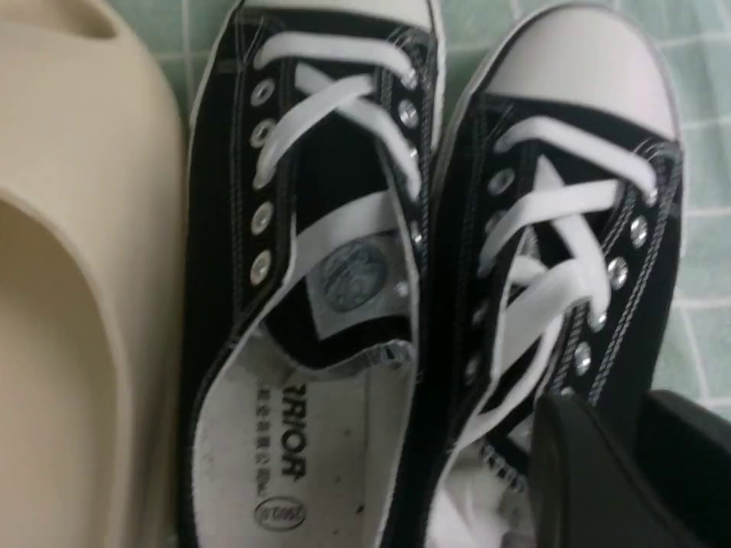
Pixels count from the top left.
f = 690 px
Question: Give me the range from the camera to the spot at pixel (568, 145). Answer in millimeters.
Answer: 222

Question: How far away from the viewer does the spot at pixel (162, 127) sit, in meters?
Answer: 0.272

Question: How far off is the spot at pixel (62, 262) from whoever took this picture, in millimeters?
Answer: 244

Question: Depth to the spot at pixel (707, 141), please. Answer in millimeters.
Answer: 331

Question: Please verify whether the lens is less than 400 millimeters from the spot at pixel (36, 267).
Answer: Yes

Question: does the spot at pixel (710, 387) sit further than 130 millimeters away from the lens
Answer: Yes

